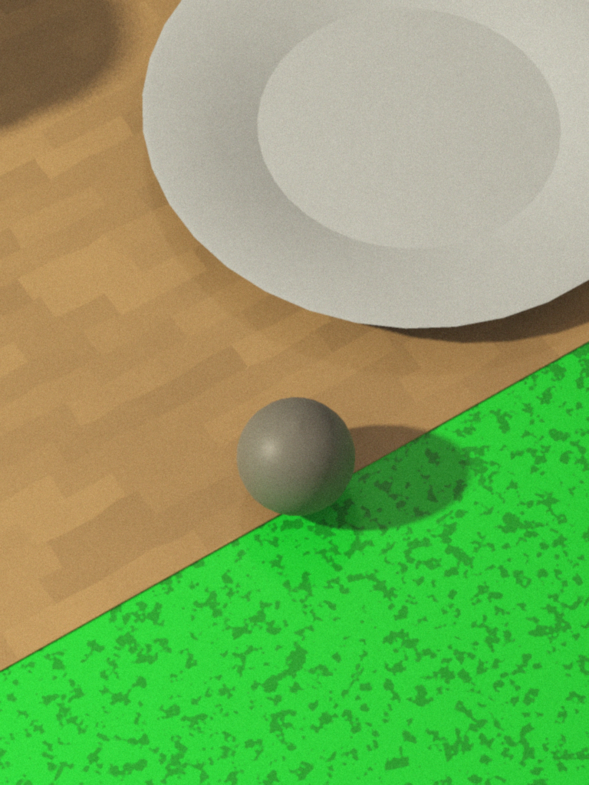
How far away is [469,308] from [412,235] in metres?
0.05

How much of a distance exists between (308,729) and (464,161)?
9.89 inches

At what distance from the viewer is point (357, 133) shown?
1.00 metres

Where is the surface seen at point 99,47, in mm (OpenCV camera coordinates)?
(-80, -142, 1032)

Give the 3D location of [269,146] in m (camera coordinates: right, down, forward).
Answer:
(-0.010, -0.098, 1.001)

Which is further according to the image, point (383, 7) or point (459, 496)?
point (383, 7)

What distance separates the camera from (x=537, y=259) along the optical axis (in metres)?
0.96

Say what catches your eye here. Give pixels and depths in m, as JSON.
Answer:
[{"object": "ball", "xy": [295, 456], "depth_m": 0.883}]

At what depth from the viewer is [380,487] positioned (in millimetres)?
924

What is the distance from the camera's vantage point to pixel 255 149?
1.00 m

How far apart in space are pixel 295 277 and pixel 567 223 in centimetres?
10.9

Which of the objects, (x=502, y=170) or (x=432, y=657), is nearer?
(x=432, y=657)

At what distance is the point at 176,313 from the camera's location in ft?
3.16

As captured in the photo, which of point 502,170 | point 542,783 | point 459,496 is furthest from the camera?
point 502,170

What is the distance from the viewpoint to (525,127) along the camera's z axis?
3.303 ft

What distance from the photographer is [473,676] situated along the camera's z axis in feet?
2.90

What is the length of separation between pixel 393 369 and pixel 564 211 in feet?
0.31

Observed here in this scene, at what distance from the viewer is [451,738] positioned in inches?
34.31
